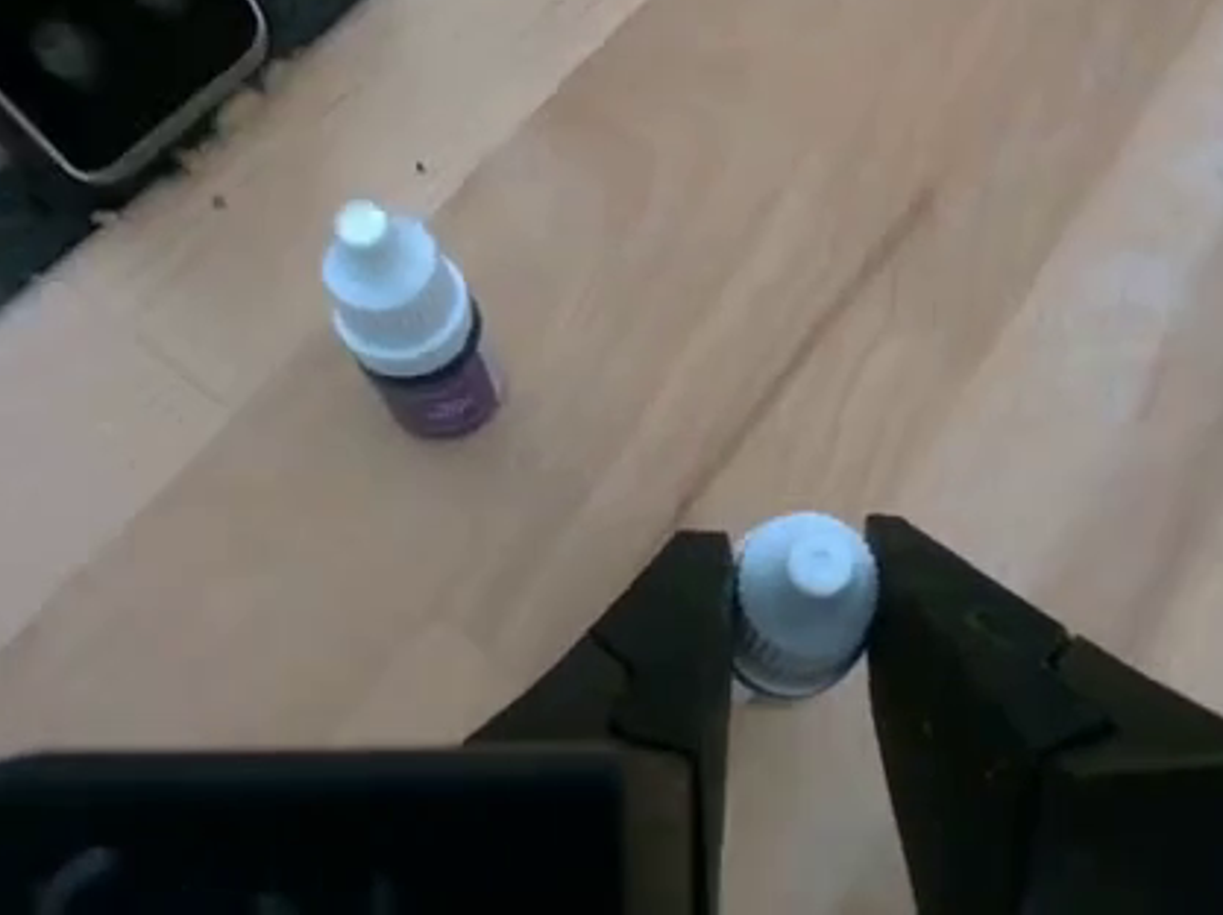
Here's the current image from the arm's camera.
grip width for the small bottle at (409, 318) - 1.7cm
the white cap at (805, 561) distance to camera - 8.8cm
the small bottle at (409, 318) camera depth - 12.0cm
